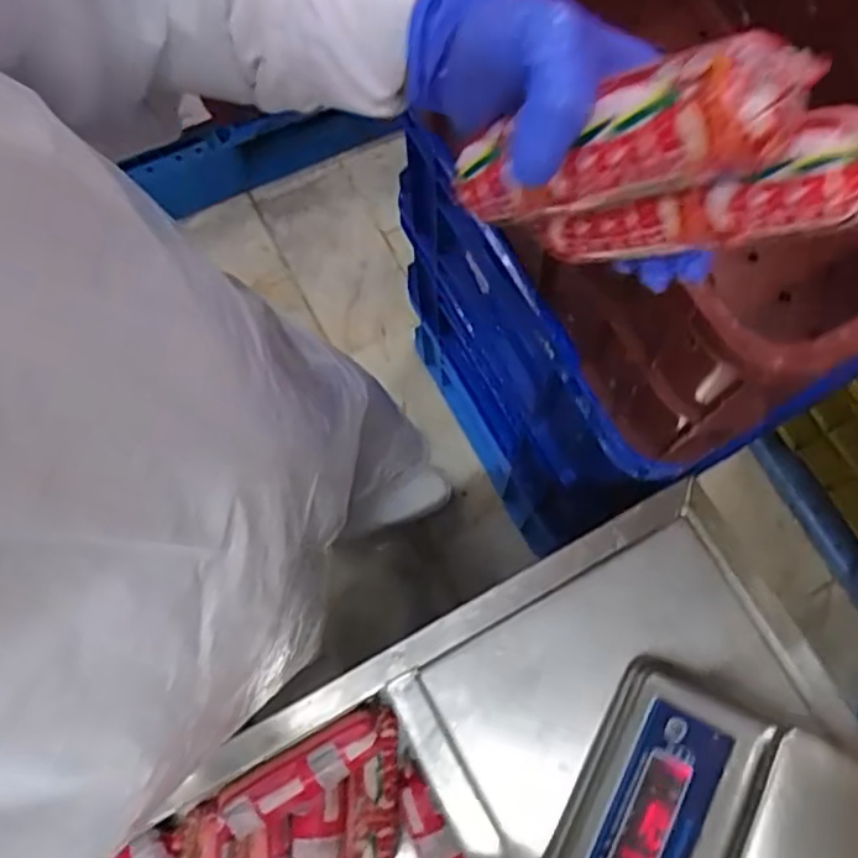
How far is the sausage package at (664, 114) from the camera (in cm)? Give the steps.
Edge pixels: (455, 197), (830, 66)
True size ≈ 14.1 cm
Size in pixels = sqrt((830 - 455)^2 + (197 - 66)^2) = 397 px
Focal length ≈ 730 px
Depth = focal length * true size / size in pixels = 730 * 14.1 / 397 = 25.9 cm
